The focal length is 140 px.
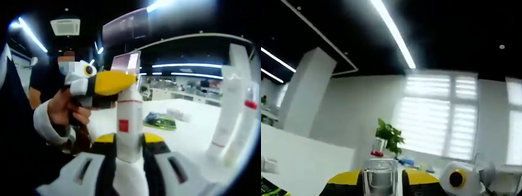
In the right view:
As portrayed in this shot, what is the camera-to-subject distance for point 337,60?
3303mm

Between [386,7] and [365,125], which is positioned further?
[365,125]

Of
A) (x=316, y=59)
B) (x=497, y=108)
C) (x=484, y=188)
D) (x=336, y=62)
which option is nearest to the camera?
(x=484, y=188)

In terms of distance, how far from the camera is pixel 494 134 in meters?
1.915

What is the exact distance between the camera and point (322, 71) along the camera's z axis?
9.219 ft

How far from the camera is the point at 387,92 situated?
309.6cm

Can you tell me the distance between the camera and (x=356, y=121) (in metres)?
3.041

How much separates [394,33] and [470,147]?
231.5cm

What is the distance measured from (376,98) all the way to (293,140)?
2.507m

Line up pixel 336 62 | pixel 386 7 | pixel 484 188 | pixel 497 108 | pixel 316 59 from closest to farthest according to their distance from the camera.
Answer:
pixel 484 188 < pixel 386 7 < pixel 497 108 < pixel 316 59 < pixel 336 62

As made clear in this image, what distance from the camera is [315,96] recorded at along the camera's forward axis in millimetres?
2684

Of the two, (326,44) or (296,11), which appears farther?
(326,44)

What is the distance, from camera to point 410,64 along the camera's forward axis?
2.647 metres

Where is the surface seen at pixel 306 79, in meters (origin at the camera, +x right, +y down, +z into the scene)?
(-1.781, -0.435, 2.465)

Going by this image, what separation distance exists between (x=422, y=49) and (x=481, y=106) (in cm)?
163.6

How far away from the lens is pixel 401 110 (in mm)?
2799

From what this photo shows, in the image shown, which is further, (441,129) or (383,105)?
(383,105)

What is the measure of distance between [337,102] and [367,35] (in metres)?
1.973

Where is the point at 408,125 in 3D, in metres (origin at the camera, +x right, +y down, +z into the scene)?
(0.344, 0.531, 2.618)

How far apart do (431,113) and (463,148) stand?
903 mm

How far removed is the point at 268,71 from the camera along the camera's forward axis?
3.660 m

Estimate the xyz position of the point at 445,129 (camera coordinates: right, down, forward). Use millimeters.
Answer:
(1010, 572, 2341)

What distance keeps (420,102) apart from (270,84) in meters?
5.375
